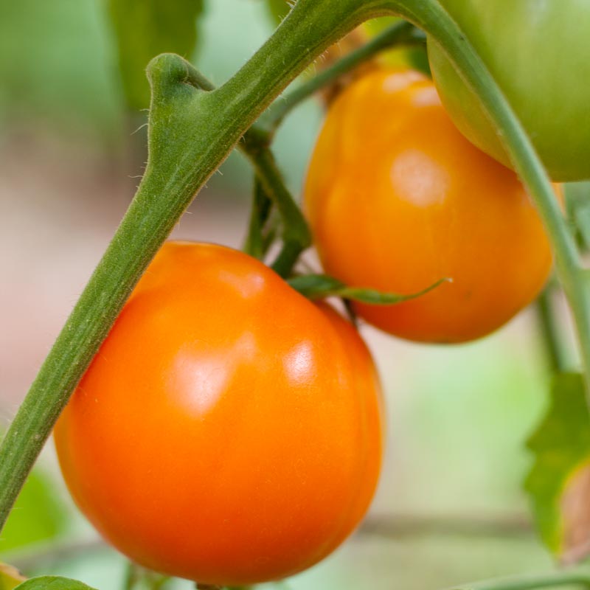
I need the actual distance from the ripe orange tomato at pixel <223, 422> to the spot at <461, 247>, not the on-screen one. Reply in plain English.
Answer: They're about 0.068 m apart.
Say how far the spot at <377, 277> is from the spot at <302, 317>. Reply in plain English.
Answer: 0.030 m or so.
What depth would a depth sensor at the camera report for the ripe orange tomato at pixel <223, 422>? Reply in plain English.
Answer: Its depth is about 0.262 m.
